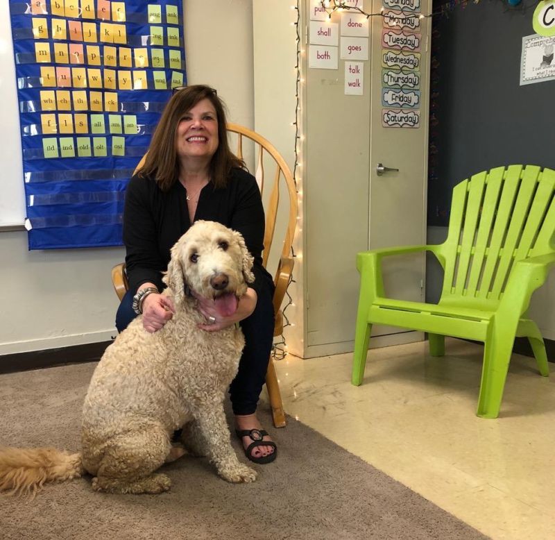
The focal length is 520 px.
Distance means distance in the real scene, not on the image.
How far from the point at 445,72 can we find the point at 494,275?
1.25m

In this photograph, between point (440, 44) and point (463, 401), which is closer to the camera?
point (463, 401)

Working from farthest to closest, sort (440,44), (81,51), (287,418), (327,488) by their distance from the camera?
(440,44)
(81,51)
(287,418)
(327,488)

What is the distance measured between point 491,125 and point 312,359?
1592 mm

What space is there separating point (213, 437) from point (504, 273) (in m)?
1.61

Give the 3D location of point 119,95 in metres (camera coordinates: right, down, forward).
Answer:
(-0.81, -0.90, 2.65)

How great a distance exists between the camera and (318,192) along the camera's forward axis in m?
2.69

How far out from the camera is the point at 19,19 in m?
2.44

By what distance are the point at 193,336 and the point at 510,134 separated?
2.11 meters

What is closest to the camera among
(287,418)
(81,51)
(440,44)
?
(287,418)

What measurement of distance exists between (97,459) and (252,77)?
2.30 m

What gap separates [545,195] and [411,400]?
43.7 inches

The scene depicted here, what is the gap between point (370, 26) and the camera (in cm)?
269

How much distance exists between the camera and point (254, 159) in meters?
3.01

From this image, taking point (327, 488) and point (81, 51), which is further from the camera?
point (81, 51)

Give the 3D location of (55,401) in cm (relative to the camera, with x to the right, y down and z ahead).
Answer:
(-95, 56, 221)

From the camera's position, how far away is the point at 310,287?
272 cm

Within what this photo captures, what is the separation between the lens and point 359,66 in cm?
270

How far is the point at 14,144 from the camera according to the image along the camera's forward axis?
99.8 inches

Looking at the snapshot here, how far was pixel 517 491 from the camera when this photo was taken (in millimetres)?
1490

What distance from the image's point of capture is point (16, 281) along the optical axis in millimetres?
2621

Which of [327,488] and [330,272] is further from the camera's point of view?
[330,272]

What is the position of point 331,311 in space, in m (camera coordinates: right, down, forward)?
(0.29, 0.23, 2.79)
